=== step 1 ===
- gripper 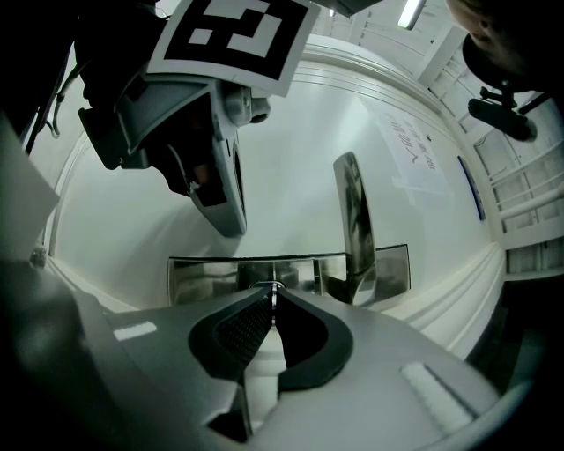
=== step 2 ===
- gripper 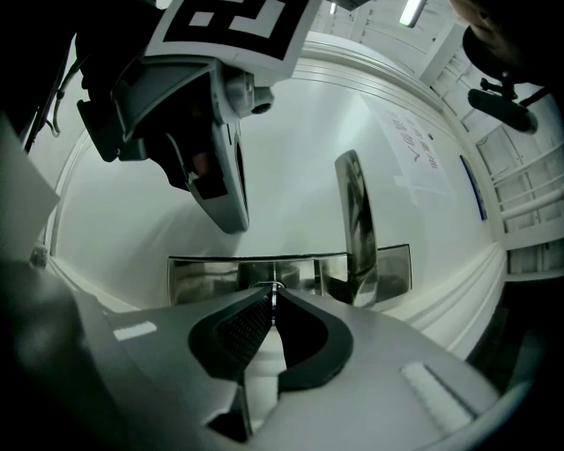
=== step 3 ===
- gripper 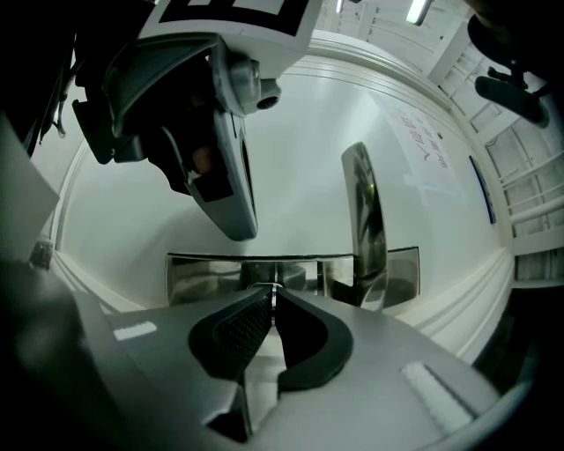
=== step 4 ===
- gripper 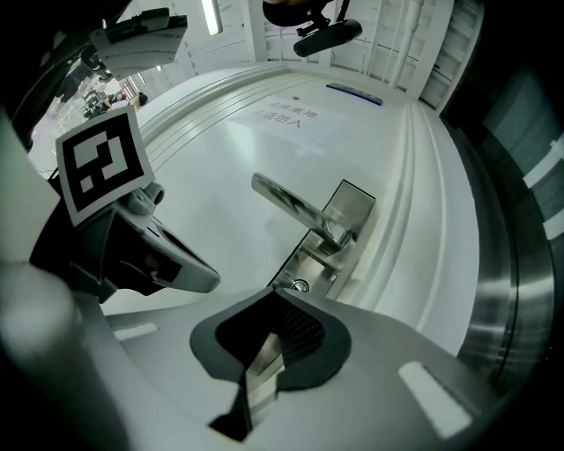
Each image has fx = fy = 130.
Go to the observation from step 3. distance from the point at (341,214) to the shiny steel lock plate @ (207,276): 17 cm
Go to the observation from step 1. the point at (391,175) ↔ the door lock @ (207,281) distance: 32 cm
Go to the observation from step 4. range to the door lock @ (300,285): 15 cm
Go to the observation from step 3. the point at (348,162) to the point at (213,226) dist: 15 cm
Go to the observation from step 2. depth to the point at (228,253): 14 cm
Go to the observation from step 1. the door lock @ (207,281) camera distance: 13 cm
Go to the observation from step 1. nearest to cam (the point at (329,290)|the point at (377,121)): the point at (329,290)
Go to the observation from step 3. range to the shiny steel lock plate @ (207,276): 13 cm
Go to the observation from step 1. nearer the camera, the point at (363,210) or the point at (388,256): the point at (363,210)
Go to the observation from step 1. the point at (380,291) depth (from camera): 14 cm
